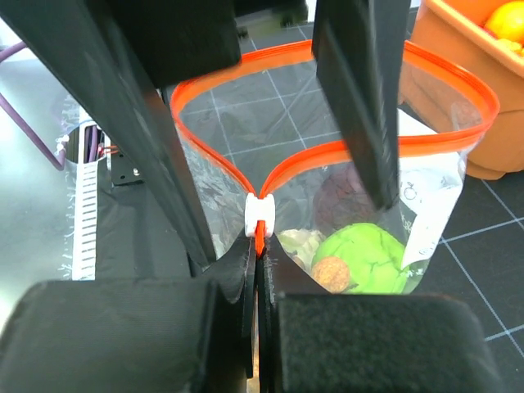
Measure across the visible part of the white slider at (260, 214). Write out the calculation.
True size: about 1.0 cm
Edge pixels: (245, 214), (274, 214)
Apparent size = 274 - 245 = 29 px
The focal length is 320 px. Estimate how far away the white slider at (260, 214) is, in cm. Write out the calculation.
Depth = focal length * true size / apparent size = 320 * 1.0 / 29 = 11.0 cm
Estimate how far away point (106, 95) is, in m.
0.081
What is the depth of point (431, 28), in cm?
40.3
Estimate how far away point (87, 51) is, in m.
0.076
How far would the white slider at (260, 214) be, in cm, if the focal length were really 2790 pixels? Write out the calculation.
Depth = focal length * true size / apparent size = 2790 * 1.0 / 29 = 96.2 cm
